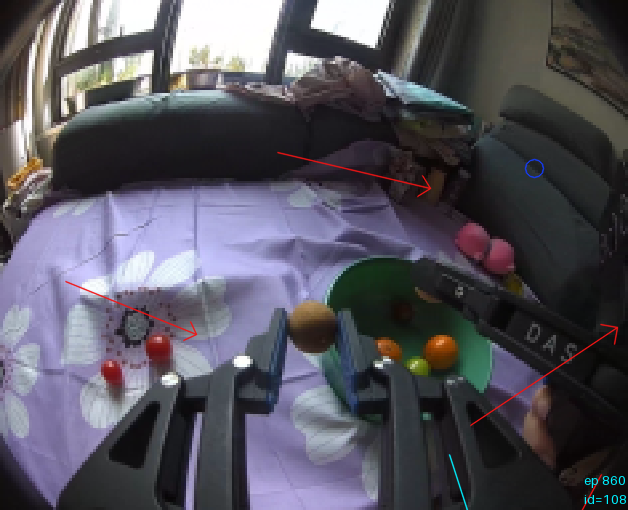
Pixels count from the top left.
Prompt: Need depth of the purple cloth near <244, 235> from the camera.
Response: Roughly 0.373 m.

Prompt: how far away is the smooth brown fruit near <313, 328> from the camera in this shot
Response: Maybe 0.105 m.

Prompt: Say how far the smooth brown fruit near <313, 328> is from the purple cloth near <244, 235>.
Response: Looks like 0.297 m.

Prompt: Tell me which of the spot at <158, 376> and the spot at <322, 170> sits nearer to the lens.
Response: The spot at <158, 376>, I think.

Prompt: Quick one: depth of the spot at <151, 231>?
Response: 0.327 m, roughly.

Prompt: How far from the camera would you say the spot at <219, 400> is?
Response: Roughly 0.058 m from the viewpoint.

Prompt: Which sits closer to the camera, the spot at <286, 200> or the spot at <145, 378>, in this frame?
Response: The spot at <145, 378> is closer to the camera.

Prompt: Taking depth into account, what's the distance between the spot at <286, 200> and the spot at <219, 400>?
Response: Approximately 0.445 m.

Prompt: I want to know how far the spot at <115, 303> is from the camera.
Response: Estimated at 0.205 m.

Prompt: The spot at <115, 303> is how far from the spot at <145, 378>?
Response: Roughly 0.094 m.

